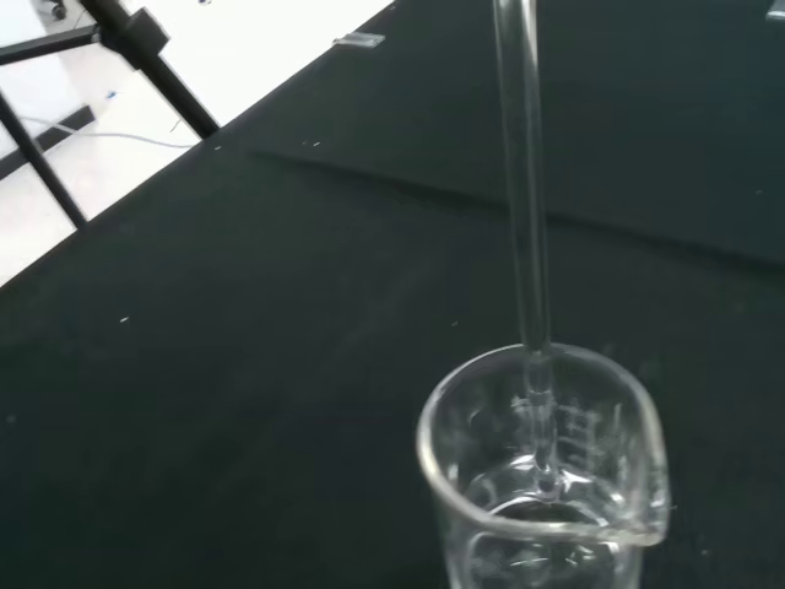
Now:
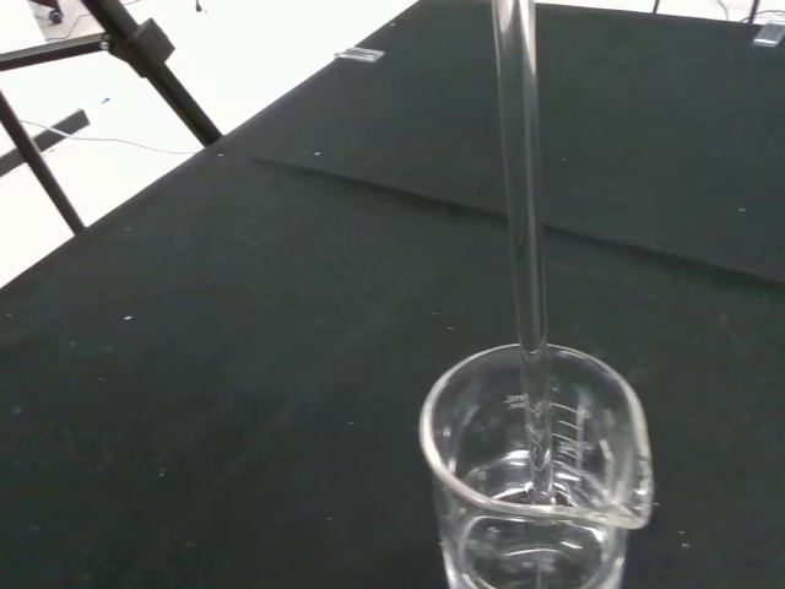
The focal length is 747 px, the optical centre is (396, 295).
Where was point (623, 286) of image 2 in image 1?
[635, 276]
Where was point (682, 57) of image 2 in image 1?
[693, 33]
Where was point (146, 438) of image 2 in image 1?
[142, 445]
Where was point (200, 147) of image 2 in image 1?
[197, 141]
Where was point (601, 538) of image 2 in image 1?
[615, 549]
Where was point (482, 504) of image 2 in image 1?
[484, 524]
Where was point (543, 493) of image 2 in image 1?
[552, 502]
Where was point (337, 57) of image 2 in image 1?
[336, 43]
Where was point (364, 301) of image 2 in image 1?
[366, 297]
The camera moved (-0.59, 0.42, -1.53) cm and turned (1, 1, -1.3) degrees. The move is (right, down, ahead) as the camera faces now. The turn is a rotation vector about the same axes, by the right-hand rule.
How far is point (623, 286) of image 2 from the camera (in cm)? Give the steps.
Match in image 1: (635, 276)
Lens distortion: small
Without the rotation = (635, 276) rotated by (-1, -1, 1.3) degrees = (621, 294)
Shift in y = 294 - 286 = 8 px, too small to triangulate
Depth by eye ≈ 41.1 cm
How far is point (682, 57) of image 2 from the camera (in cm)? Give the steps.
Match in image 1: (693, 33)
Lens distortion: small
Without the rotation = (693, 33) rotated by (-1, -1, 1.3) degrees = (682, 56)
Shift in y = 56 - 57 = -1 px, too small to triangulate
Depth by eye ≈ 60.6 cm
